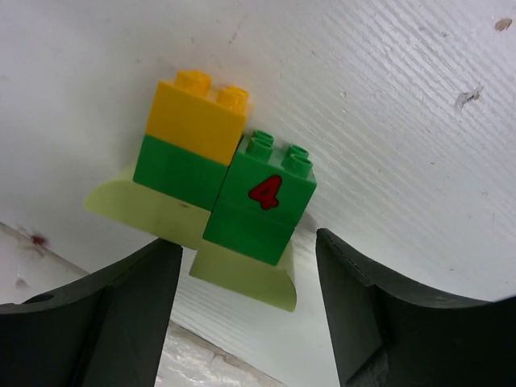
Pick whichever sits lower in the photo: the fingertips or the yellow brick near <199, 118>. the fingertips
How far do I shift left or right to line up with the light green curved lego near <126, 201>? left 0.045 metres
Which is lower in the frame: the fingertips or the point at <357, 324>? the point at <357, 324>
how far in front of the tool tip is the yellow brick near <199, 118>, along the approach 0.008 metres
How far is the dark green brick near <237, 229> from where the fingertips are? 0.028 metres
